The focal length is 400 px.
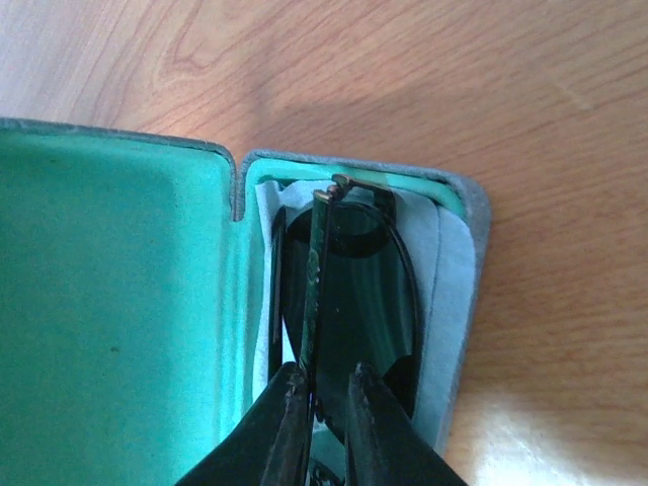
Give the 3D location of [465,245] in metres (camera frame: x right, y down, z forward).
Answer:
(0.029, 0.001, 0.080)

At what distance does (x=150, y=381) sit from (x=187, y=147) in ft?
0.216

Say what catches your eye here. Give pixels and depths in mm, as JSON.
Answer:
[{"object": "green-lined lid", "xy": [102, 305], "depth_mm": 99}, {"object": "cloth", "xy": [451, 294], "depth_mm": 83}, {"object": "sunglasses", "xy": [354, 294], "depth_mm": 99}]

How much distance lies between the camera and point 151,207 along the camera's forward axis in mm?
104

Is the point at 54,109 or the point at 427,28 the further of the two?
the point at 54,109

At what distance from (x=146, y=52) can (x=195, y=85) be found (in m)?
0.038

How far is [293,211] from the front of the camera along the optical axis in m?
0.111

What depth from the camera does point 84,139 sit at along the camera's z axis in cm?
8.4

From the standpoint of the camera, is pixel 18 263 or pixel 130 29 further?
pixel 130 29

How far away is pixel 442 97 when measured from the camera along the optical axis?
90 mm

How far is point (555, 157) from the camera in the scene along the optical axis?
0.256 feet

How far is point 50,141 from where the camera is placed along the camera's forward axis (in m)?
0.080

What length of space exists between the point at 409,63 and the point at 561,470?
0.097 metres

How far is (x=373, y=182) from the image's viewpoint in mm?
93

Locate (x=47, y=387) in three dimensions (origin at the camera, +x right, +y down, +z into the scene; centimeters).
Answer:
(-6.4, 3.4, 9.1)

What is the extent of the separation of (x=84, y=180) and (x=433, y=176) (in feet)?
0.257

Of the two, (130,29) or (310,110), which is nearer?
(310,110)

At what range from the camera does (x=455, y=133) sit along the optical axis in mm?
90
